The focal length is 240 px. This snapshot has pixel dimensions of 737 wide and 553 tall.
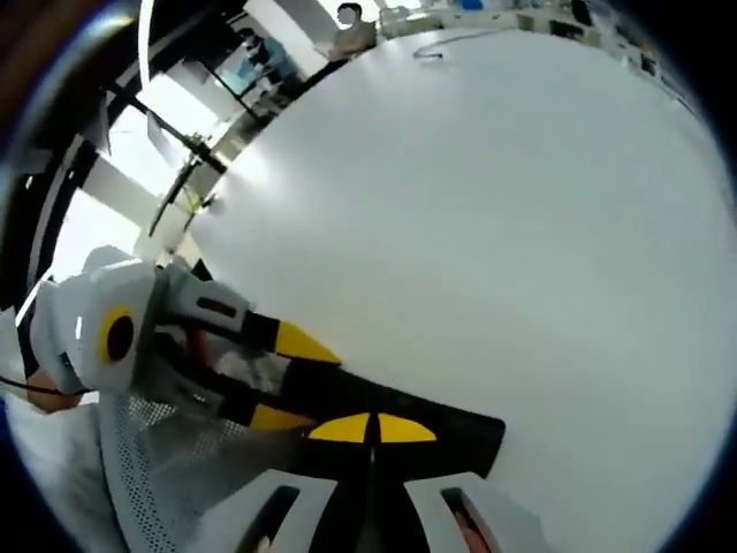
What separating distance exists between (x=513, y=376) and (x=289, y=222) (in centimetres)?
26.4

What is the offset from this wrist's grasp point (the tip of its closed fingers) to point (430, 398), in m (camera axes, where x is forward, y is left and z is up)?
(0.006, -0.024, -0.004)

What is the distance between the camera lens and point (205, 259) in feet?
1.182

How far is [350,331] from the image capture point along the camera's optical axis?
0.574 ft

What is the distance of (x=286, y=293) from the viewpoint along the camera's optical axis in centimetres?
22.2

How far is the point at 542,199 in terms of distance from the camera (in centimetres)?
13.9

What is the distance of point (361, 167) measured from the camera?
0.243m

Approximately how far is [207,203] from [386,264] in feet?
1.872

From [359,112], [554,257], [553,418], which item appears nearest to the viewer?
[553,418]

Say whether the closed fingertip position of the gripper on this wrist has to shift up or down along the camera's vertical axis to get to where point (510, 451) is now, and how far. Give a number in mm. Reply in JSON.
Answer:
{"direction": "down", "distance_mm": 30}

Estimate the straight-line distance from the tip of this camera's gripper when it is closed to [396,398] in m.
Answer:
0.004

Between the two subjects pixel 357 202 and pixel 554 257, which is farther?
pixel 357 202

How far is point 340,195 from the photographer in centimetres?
23.9

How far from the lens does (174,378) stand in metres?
0.110

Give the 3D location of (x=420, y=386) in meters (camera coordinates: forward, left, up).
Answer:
(0.139, -0.030, -0.053)

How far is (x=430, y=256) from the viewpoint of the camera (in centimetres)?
16.7

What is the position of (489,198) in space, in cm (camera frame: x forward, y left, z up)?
(16.0, -9.1, 7.6)

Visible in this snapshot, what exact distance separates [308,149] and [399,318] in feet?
1.066

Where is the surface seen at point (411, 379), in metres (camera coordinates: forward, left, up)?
(0.143, -0.025, -0.050)

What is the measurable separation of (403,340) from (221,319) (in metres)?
0.115

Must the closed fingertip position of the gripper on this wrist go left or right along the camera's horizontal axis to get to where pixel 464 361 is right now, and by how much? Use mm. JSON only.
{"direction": "right", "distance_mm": 44}

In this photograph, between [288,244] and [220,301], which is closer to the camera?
[220,301]

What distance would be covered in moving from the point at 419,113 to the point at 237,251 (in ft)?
1.015

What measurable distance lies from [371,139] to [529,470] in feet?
1.151

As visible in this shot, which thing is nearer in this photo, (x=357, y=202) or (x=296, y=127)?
(x=357, y=202)

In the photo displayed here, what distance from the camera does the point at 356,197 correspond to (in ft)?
0.739

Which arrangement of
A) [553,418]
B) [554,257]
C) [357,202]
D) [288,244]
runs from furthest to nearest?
[288,244] → [357,202] → [554,257] → [553,418]
